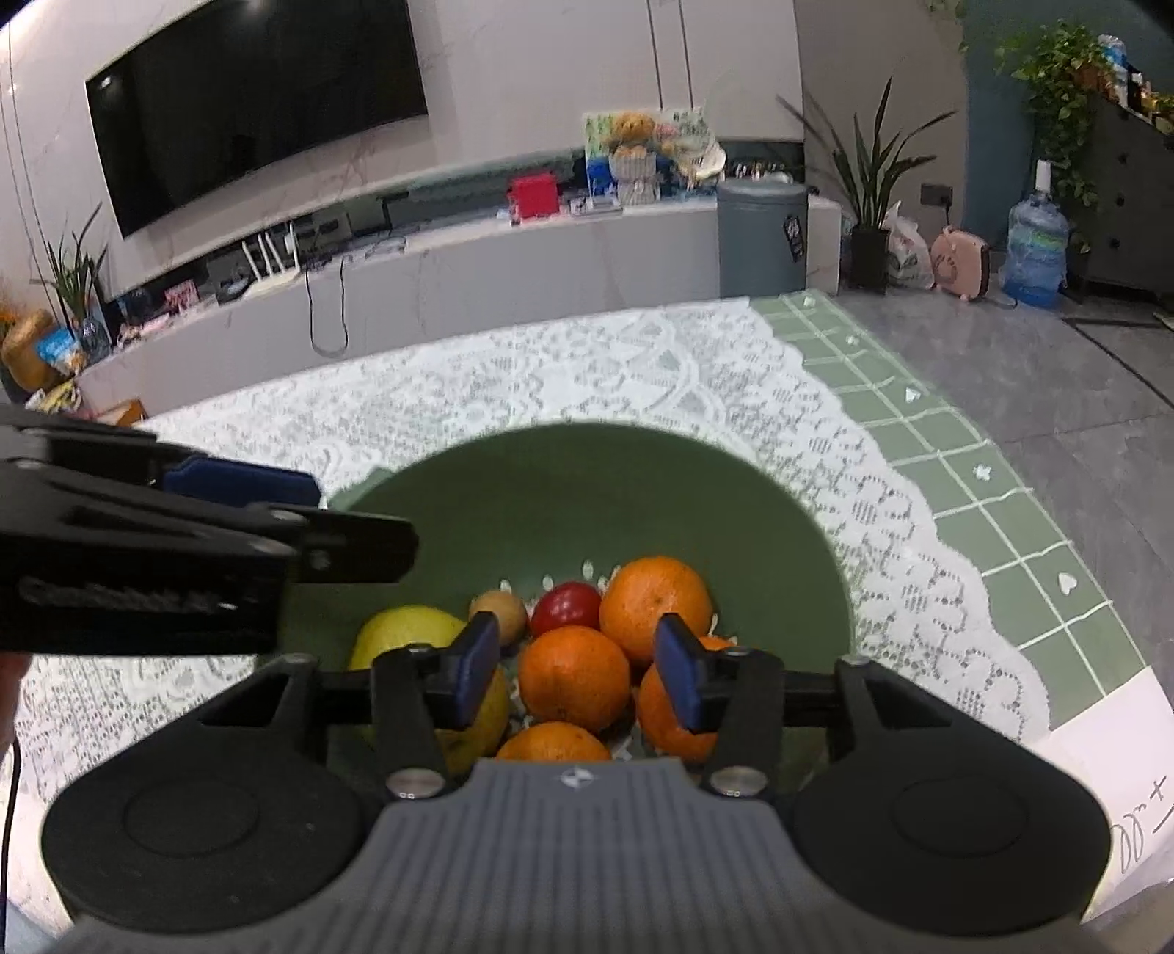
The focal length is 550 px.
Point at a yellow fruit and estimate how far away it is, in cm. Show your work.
Location: (511, 610)
Edges: (480, 595), (523, 633)
Apparent size = sqrt((523 - 480)**2 + (633 - 595)**2) = 57 px
Physical size ~ 2.6 cm
Distance from the camera = focal length * physical size / apparent size = 550 * 2.6 / 57 = 25.1 cm
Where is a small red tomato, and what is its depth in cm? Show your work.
Location: (572, 604)
Edges: (533, 611), (599, 603)
Apparent size = sqrt((599 - 533)**2 + (611 - 603)**2) = 66 px
Physical size ~ 2.9 cm
Distance from the camera = focal length * physical size / apparent size = 550 * 2.9 / 66 = 24.2 cm
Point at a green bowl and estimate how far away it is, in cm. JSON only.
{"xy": [527, 505], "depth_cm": 25.3}
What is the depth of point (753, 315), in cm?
50.0
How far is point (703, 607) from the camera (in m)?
0.214
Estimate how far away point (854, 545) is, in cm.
26.7
